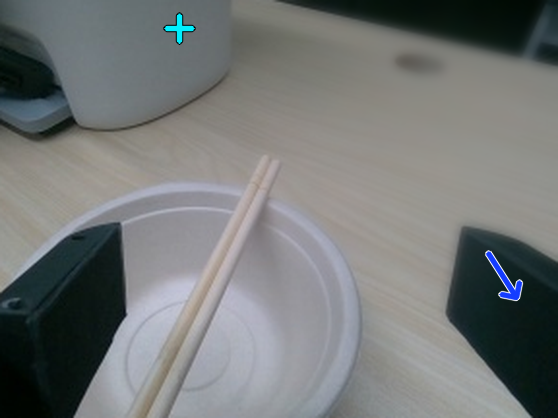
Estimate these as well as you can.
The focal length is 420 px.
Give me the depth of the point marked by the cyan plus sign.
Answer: The point marked by the cyan plus sign sits about 31.1 cm away.
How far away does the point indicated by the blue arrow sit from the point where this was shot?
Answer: Roughly 8.2 cm from the viewpoint.
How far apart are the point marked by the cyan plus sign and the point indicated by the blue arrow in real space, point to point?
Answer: Close to 30.0 cm.
